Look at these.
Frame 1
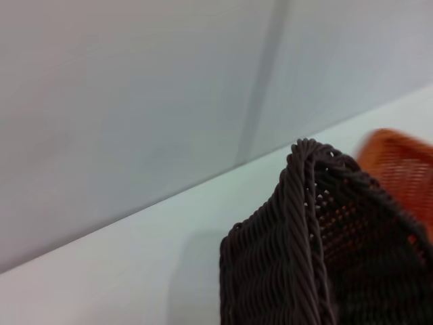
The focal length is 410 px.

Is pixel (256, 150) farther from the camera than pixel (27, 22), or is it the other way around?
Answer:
Pixel (256, 150)
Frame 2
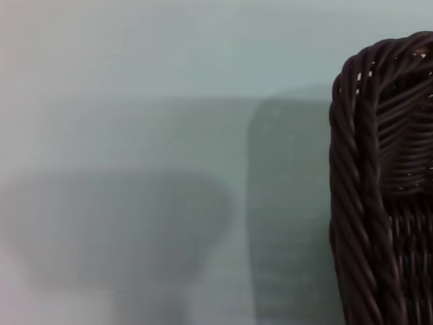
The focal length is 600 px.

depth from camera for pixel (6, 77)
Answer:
0.331 m
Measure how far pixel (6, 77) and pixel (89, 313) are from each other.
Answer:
0.137 m
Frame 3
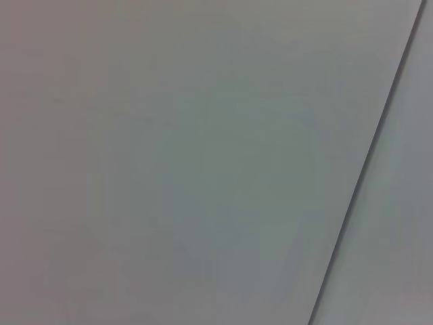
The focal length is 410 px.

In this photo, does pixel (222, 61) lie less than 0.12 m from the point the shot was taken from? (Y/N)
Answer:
N
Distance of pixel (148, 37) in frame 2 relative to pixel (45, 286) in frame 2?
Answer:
0.155 m
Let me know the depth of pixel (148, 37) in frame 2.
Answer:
0.357 m
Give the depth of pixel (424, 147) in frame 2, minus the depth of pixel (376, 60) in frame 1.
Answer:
-0.347 m
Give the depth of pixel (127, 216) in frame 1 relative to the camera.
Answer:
0.523 m
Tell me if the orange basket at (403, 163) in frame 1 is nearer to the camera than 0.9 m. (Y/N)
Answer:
Y
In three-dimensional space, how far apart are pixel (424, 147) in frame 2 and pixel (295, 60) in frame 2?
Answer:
0.108 m
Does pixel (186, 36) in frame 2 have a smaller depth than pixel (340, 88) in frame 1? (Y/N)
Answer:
Y
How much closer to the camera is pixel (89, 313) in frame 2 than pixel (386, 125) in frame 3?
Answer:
0.053 m
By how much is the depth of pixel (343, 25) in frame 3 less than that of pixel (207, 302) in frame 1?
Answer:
0.154 m
